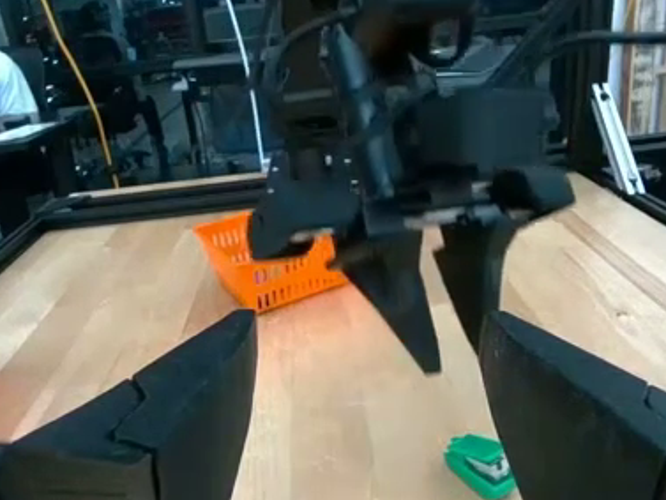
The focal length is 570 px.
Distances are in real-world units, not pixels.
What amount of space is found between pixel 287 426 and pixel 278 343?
0.10 meters

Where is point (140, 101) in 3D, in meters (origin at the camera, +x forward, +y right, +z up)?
(2.909, -0.999, 0.769)

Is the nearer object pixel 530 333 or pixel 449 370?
pixel 530 333

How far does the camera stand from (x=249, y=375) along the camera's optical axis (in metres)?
0.10

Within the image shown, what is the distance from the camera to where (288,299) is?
0.50 metres

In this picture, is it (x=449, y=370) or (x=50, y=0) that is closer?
(x=449, y=370)

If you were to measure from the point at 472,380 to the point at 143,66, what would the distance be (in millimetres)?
2859

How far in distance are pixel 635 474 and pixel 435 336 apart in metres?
0.24

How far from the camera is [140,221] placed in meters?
0.75

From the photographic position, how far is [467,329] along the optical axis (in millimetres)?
333

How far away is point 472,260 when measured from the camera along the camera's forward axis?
13.02 inches

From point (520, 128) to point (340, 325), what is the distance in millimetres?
242

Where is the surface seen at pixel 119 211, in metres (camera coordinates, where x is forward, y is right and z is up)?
(0.762, -0.289, 0.053)

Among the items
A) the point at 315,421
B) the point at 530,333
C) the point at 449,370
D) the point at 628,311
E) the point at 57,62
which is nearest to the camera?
the point at 530,333

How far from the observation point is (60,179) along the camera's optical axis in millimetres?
2138

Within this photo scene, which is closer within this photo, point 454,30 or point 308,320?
point 454,30

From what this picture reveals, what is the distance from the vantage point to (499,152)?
0.27 metres

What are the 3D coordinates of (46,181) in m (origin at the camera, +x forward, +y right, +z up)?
(2.137, -1.095, 0.263)

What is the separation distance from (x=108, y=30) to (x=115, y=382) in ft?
9.81

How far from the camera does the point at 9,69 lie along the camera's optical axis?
7.006ft

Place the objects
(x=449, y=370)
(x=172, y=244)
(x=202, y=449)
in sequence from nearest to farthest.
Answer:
(x=202, y=449) → (x=449, y=370) → (x=172, y=244)

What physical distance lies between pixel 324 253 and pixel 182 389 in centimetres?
42.9

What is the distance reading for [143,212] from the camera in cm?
75.4
